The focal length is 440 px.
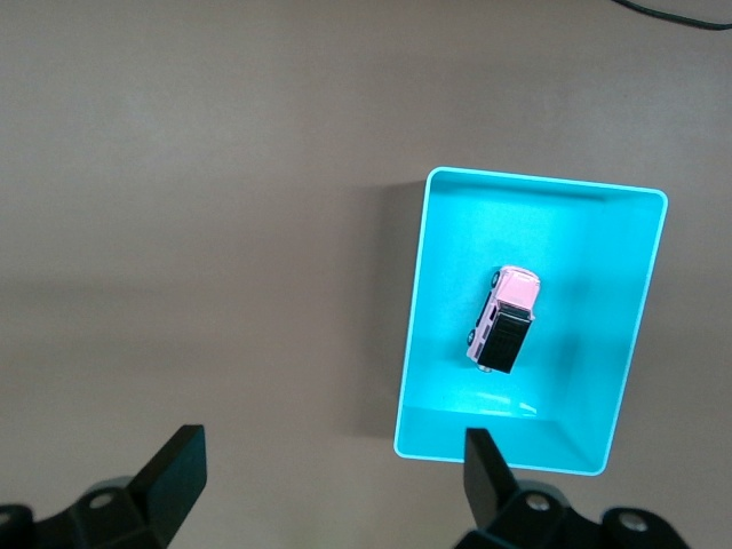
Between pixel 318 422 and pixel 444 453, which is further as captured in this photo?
pixel 318 422

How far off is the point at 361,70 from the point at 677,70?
0.364m

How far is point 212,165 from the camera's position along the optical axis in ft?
1.762

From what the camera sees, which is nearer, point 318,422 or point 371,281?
point 371,281

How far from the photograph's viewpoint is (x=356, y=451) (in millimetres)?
605

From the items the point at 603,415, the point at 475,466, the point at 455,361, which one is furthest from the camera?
the point at 455,361

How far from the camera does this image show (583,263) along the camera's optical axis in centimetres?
54.9

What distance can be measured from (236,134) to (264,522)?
0.533 meters

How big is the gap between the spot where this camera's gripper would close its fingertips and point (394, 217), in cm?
40.5

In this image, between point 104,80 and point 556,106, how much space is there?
53.5cm

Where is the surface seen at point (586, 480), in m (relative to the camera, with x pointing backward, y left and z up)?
(-0.606, -0.300, -0.283)

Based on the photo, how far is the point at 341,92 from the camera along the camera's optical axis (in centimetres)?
51.8

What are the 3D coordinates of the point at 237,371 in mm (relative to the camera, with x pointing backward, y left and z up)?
(-587, 174, -126)

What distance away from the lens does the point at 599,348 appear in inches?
20.30

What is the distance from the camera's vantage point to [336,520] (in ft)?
2.056

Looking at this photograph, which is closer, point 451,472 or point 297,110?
point 297,110

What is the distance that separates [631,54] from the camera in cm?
50.3

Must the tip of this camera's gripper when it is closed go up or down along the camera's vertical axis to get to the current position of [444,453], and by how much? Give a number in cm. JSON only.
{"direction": "down", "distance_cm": 14.2}

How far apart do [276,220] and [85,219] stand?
0.243 metres

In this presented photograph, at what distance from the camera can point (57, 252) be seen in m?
0.561

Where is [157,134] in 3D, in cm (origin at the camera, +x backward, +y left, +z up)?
(-53.1, 25.6, 17.1)

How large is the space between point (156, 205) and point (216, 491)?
1.321 ft

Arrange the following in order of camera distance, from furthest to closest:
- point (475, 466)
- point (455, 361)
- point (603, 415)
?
1. point (455, 361)
2. point (603, 415)
3. point (475, 466)

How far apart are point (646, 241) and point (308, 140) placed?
1.276 ft

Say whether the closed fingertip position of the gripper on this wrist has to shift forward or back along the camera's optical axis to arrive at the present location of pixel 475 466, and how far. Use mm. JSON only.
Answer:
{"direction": "back", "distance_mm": 31}

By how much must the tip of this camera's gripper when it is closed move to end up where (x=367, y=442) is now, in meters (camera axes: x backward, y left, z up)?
(-0.438, -0.009, -0.166)

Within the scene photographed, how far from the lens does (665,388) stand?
22.76 inches
